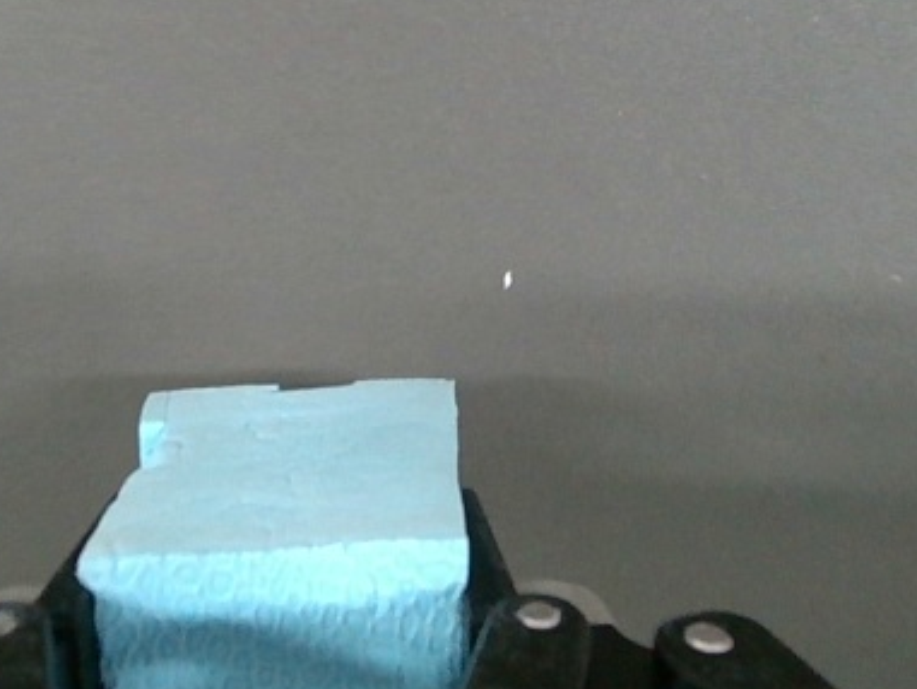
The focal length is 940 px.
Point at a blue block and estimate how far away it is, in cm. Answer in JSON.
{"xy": [277, 564], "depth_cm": 12.4}
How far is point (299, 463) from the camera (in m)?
0.15
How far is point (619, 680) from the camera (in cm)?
10.9
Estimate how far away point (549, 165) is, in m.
0.21
